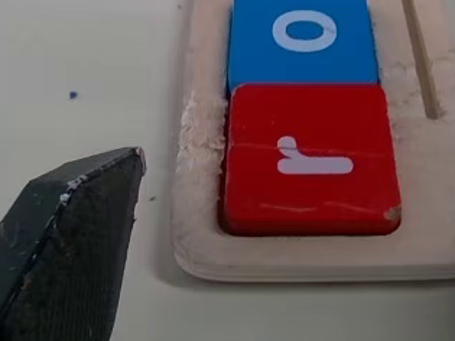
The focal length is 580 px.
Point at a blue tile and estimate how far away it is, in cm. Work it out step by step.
Location: (293, 35)
Endpoints: (230, 40), (372, 32)
Apparent size = √((372 - 230)² + (40 - 32)²) = 142 px
True size ≈ 3.1 cm
Depth = focal length × true size / apparent size = 580 × 3.1 / 142 = 12.7 cm
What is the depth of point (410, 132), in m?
0.118
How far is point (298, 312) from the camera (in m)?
0.098
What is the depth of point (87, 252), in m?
0.076
